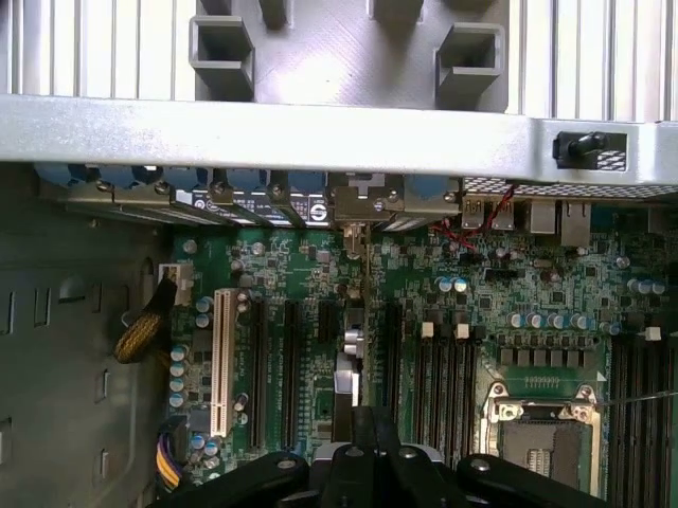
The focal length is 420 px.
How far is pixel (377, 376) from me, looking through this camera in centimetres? 25.8 cm, roughly.
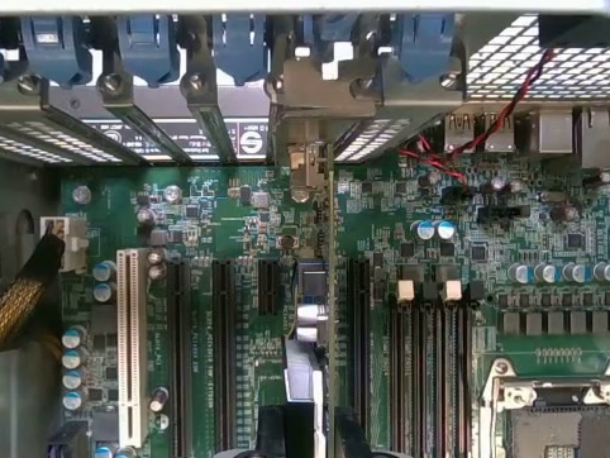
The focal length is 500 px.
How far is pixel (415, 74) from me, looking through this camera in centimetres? 11.5 cm, roughly.
